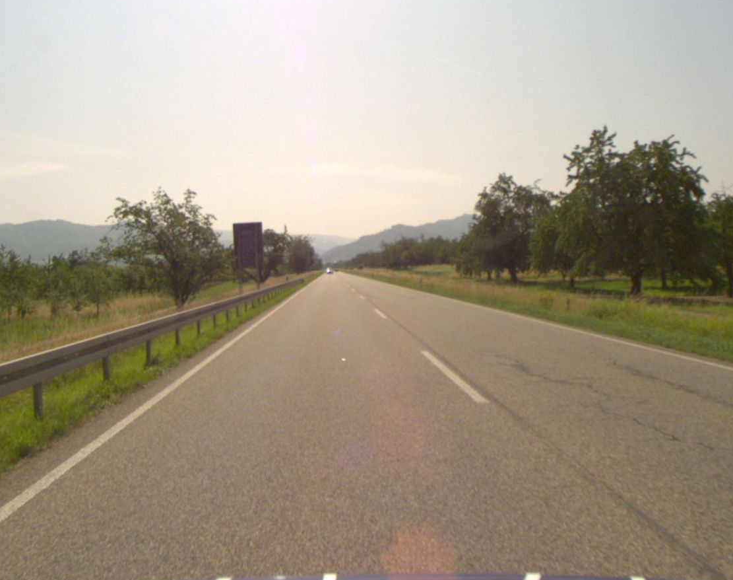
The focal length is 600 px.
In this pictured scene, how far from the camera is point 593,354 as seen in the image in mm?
11173

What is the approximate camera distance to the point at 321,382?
8892 millimetres

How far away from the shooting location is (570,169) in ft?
133

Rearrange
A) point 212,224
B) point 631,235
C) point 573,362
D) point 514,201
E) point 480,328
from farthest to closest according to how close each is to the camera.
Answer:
point 514,201 → point 631,235 → point 212,224 → point 480,328 → point 573,362

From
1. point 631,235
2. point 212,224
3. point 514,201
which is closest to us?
point 212,224

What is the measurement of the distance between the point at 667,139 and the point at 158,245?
3433cm

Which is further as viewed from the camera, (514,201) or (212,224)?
(514,201)

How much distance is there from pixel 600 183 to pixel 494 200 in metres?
25.4

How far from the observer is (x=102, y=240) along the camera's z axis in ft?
92.2

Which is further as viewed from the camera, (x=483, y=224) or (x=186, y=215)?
(x=483, y=224)

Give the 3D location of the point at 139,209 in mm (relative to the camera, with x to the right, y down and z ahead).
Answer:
(-10808, -3791, 27849)

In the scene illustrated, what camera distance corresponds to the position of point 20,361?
9603 mm

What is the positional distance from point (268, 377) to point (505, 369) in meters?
3.72

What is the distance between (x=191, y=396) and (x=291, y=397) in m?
1.45

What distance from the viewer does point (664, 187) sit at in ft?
133

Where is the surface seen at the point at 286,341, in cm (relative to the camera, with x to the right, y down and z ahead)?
(-190, 119, 1393)

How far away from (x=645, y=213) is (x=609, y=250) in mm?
3130

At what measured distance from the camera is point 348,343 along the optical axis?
13271mm

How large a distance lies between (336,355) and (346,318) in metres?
8.23

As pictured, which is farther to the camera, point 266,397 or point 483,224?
point 483,224

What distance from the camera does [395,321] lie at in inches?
720

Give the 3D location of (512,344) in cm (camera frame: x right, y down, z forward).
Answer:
(297, 111, 1258)

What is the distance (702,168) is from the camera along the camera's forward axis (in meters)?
42.2
